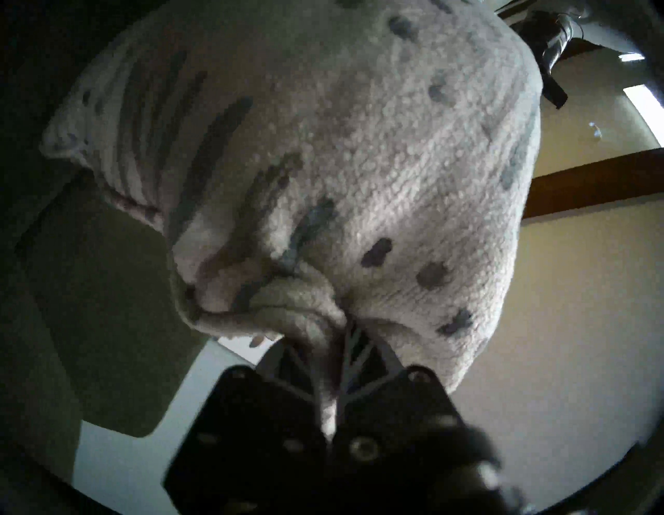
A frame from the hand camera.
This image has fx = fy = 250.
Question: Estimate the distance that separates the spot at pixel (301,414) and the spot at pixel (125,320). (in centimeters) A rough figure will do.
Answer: 51

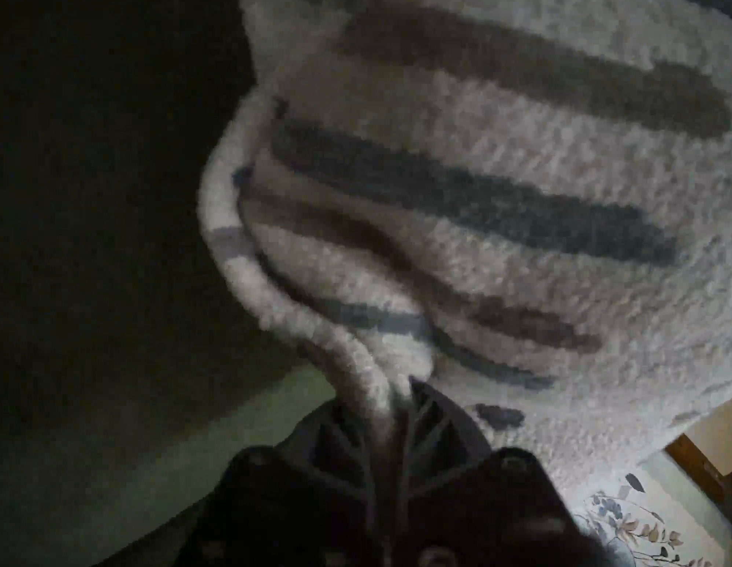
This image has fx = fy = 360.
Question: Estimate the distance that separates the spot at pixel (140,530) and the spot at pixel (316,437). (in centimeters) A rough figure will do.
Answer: 48

